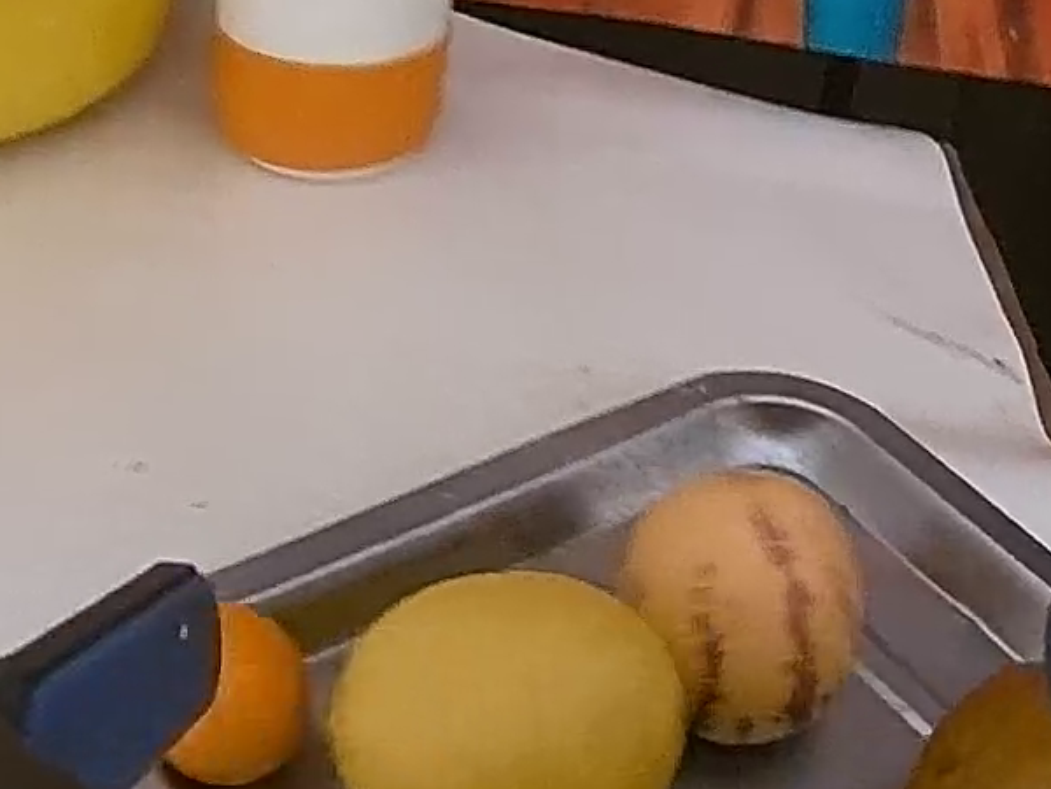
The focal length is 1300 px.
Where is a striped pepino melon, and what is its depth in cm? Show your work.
Pixel: (743, 568)
Opposite edges: (691, 483), (816, 712)
Apparent size = √((816 − 691)² + (712 − 483)²) = 261 px
Actual size ≈ 5.1 cm
Distance = focal length × actual size ÷ apparent size = 1300 × 5.1 ÷ 261 = 25.4 cm
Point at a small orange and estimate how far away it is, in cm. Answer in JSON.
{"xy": [247, 735], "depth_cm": 22.0}
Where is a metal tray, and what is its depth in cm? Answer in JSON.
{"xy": [957, 584], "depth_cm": 29.5}
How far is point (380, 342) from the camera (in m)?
0.355
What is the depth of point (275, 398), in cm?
32.9
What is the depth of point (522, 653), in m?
0.210
